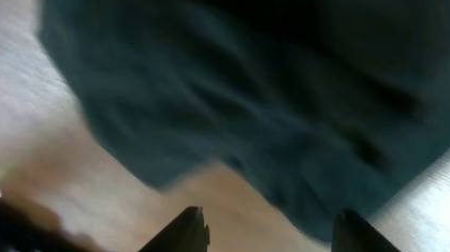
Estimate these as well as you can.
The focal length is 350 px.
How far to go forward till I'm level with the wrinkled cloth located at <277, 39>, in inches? 4.4 inches
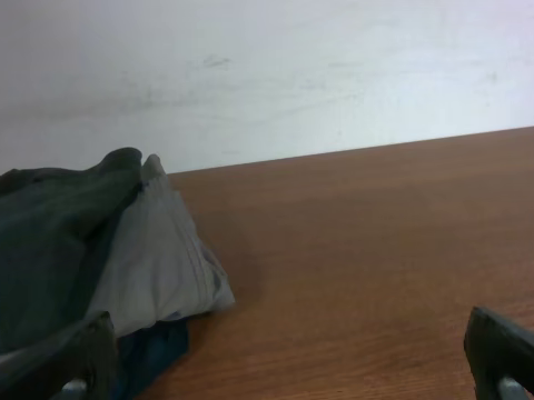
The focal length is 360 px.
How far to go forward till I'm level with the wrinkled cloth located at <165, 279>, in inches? 5.7 inches
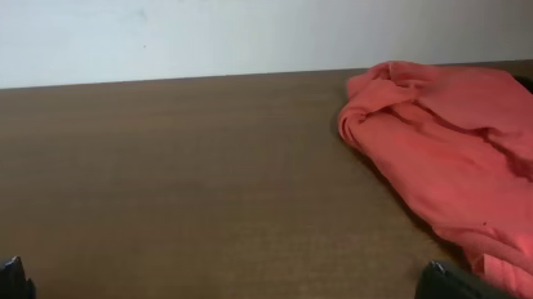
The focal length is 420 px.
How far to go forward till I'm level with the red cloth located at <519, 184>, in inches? 9.2 inches
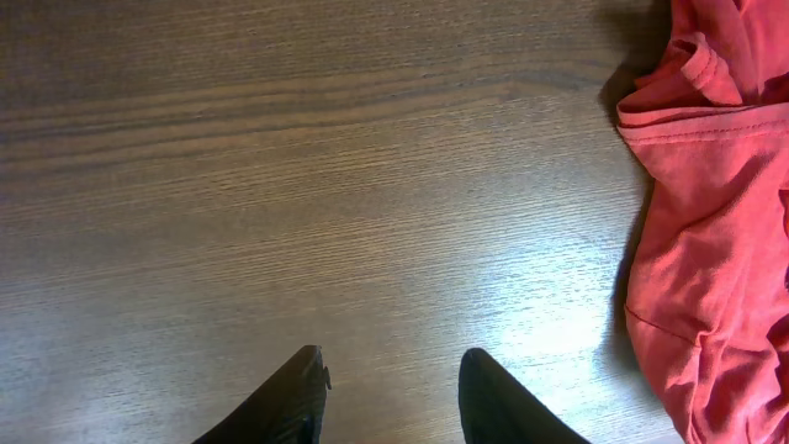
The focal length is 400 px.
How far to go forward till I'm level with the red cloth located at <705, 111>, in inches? 6.0 inches
